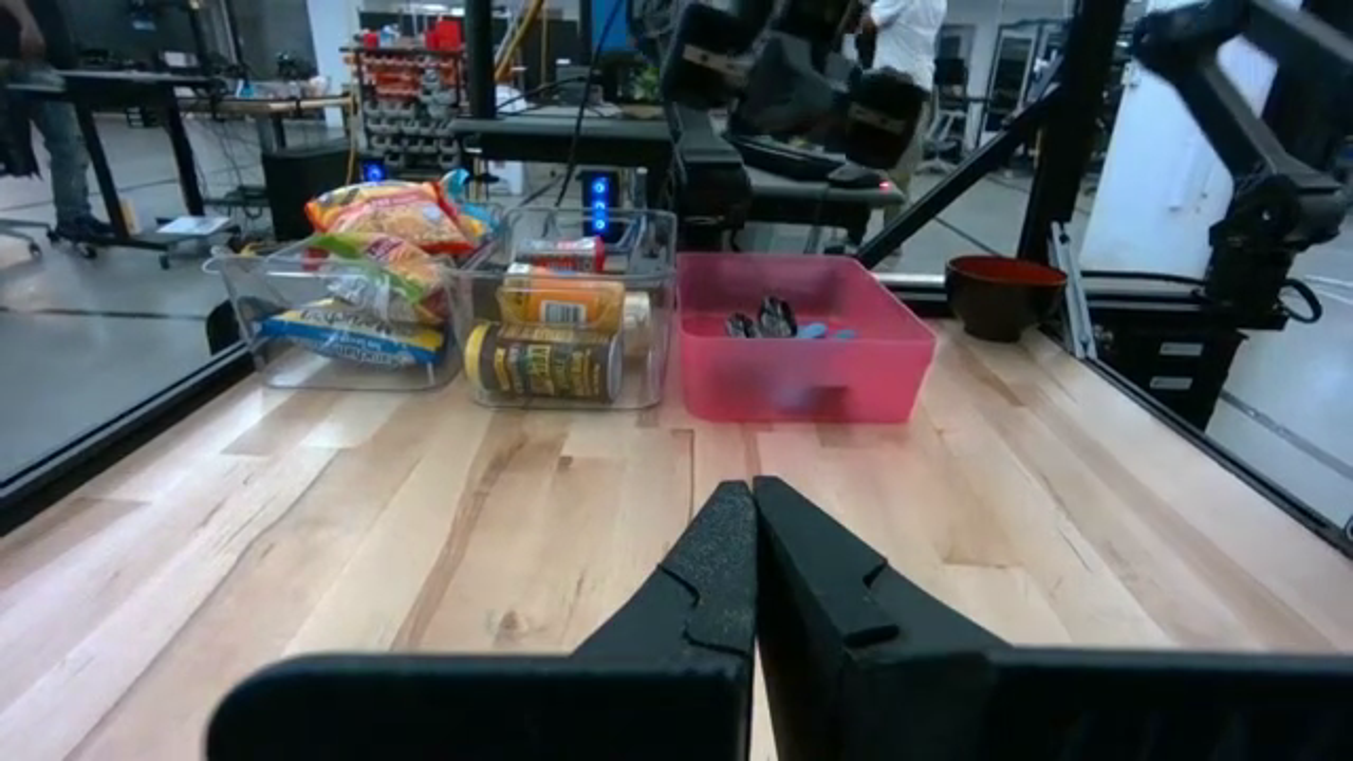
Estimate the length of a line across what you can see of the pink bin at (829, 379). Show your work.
Real size ≈ 18.6 cm
Opposite edges: (681, 338), (933, 338)
Size in pixels = 933 - 681 = 252 px
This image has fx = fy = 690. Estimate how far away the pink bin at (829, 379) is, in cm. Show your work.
Distance from the camera = focal length * real size / size in pixels = 690 * 18.6 / 252 = 50.9 cm
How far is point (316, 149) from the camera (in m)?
3.88
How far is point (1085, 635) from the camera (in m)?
0.32
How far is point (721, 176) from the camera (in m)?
0.68
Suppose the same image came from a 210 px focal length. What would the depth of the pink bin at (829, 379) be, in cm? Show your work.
Distance from the camera = focal length * real size / size in pixels = 210 * 18.6 / 252 = 15.5 cm
